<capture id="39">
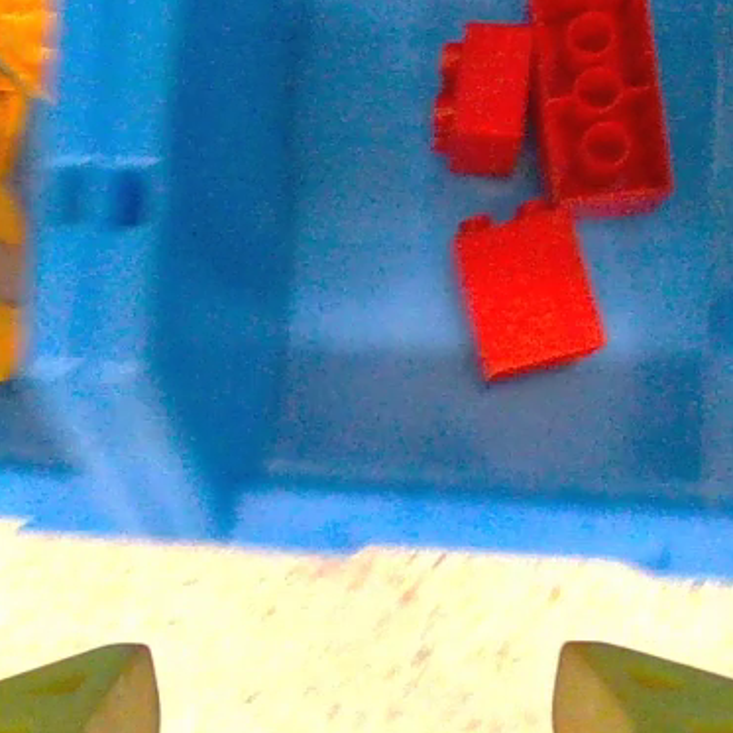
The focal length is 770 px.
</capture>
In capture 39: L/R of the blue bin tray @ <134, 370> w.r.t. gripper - Left.
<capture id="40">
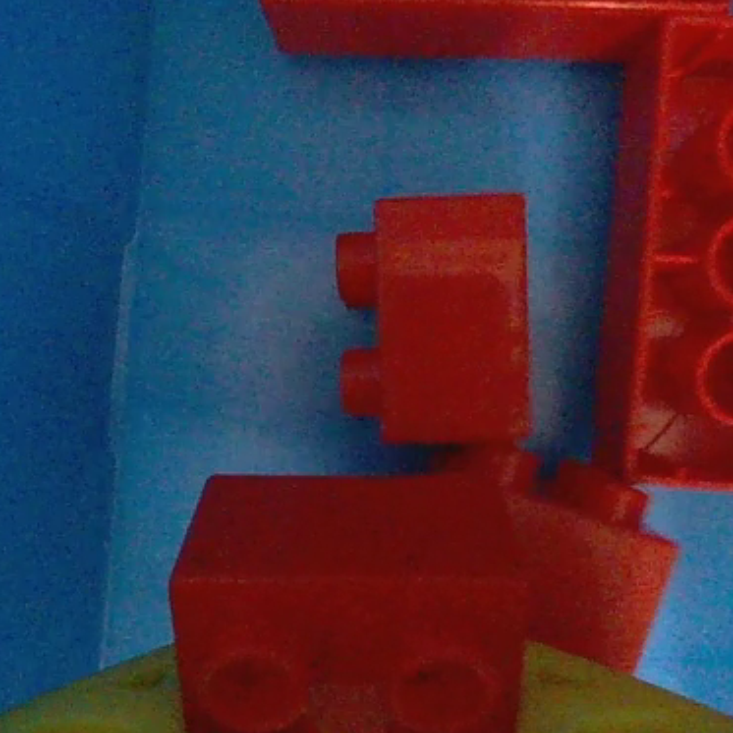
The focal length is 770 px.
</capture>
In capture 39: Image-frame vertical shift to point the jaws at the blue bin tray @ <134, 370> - Up.
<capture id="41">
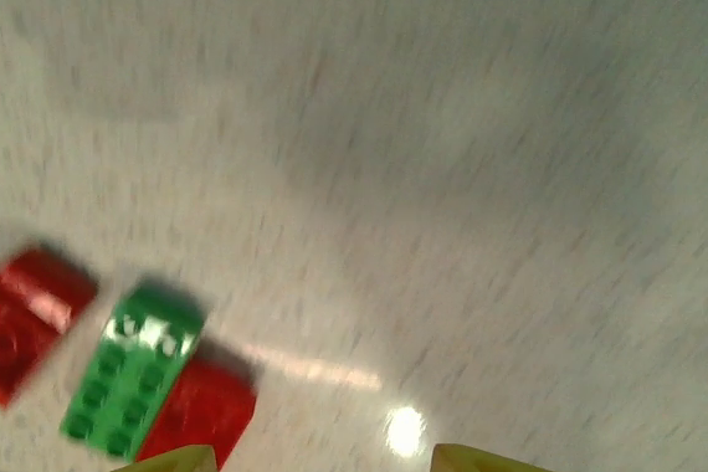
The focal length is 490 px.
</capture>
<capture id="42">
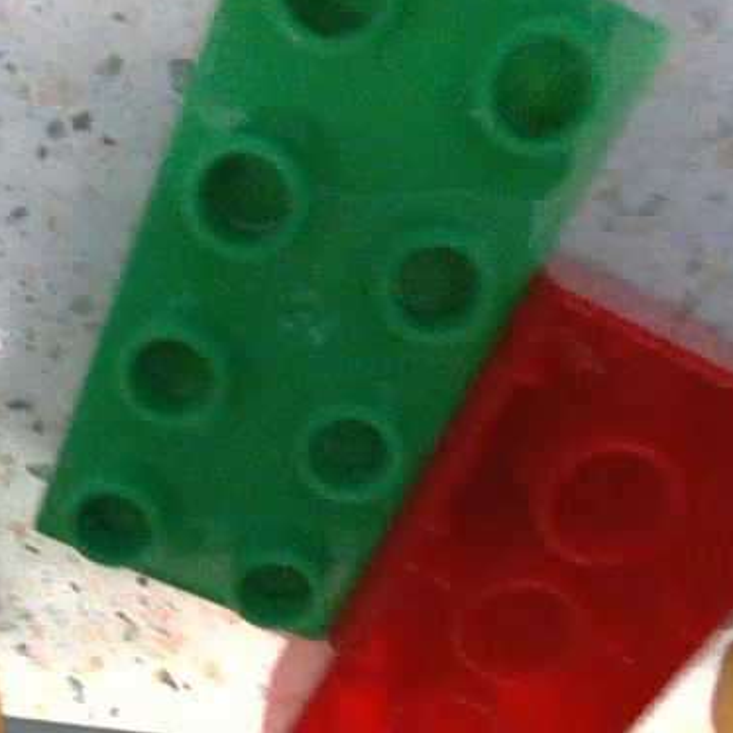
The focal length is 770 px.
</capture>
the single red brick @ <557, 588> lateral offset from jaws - Right 19 millimeters.
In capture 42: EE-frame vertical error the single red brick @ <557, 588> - Up 23 millimeters.
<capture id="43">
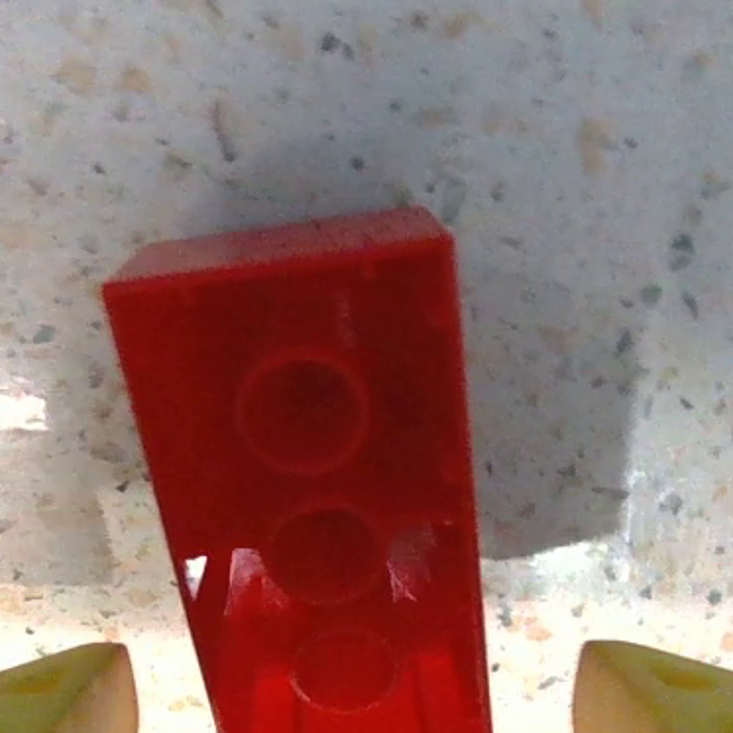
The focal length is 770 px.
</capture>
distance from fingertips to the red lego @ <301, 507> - 26 millimeters.
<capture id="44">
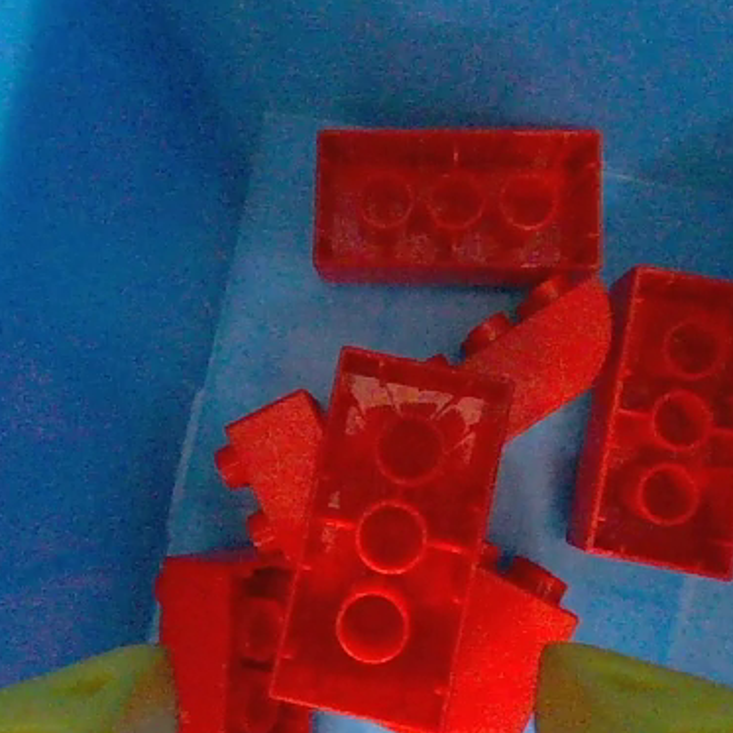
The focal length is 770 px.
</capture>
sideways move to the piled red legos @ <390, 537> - Right 7 millimeters.
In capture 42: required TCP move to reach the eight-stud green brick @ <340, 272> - Left 2 millimeters, then up 53 millimeters, then back 4 millimeters.
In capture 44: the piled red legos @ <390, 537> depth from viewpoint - 138 millimeters.
